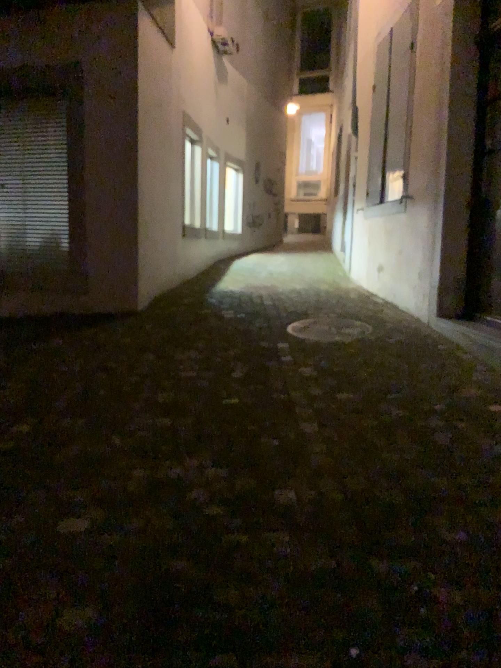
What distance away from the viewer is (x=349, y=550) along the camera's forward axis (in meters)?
1.84

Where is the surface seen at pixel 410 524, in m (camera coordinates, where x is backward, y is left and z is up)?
(-1.96, -0.56, -0.69)

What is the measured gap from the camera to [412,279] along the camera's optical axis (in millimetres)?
4973

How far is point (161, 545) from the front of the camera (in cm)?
185

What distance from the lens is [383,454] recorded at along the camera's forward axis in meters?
2.47

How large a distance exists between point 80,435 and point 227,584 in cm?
126

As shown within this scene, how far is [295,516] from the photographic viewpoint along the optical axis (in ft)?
6.61

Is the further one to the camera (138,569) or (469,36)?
(469,36)

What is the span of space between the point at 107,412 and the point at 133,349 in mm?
1153

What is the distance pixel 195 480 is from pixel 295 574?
66cm

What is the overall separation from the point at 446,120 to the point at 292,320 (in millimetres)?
2014

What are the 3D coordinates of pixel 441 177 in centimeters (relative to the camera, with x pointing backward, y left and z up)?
(-448, -153, 119)

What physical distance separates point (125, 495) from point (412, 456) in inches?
48.3

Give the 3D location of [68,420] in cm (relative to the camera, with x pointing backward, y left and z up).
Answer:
(-285, 93, -48)

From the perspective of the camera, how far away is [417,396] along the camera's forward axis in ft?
10.2

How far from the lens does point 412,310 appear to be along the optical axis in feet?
16.3

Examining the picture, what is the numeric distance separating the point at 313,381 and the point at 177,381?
0.83 meters

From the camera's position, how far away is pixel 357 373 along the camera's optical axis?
3.51 m

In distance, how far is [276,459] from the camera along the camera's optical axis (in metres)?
2.44
